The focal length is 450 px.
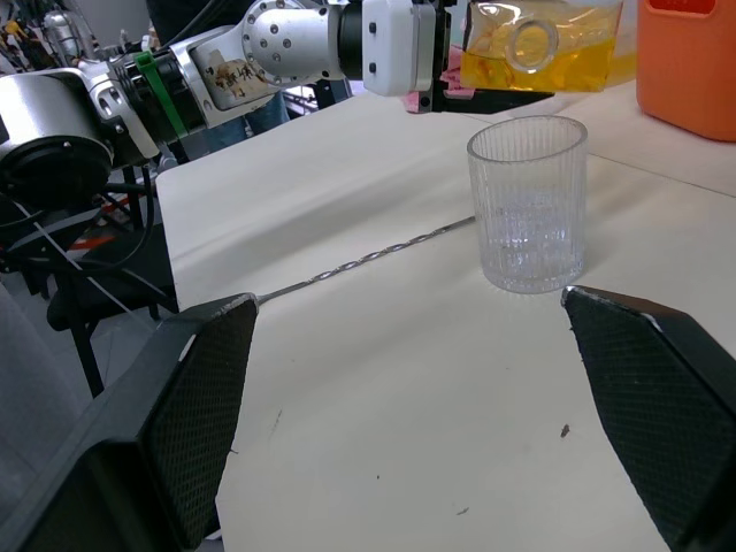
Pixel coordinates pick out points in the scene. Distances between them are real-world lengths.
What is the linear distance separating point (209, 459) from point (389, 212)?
0.36 m

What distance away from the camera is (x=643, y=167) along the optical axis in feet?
1.25

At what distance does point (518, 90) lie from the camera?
26.5 cm

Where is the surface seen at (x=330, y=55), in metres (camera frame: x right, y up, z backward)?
(-0.025, 0.143, -0.298)

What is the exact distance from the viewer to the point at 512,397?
23.2 cm

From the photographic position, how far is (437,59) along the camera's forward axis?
0.870 ft

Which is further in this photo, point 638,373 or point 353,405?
point 353,405

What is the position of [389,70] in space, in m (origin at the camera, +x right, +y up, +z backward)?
(0.013, 0.117, -0.261)

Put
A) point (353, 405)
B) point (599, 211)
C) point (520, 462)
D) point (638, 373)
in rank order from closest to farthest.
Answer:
point (638, 373) < point (520, 462) < point (353, 405) < point (599, 211)

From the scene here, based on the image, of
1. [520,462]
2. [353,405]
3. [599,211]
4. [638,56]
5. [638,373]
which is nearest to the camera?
[638,373]

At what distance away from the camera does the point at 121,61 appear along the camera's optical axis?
305 mm

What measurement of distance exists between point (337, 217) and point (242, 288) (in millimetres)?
116

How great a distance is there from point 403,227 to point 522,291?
0.13 m

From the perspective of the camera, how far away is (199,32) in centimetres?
32.3

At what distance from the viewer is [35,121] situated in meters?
0.27

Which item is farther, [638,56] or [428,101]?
[638,56]

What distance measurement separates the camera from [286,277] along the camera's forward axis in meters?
0.37

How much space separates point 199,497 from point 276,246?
359mm

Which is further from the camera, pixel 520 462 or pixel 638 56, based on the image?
pixel 638 56

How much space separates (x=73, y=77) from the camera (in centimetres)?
29.8

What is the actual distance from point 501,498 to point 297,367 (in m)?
0.14

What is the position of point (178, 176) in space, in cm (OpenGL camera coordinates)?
(-27.6, 13.8, -65.4)

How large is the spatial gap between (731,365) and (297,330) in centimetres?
27.3
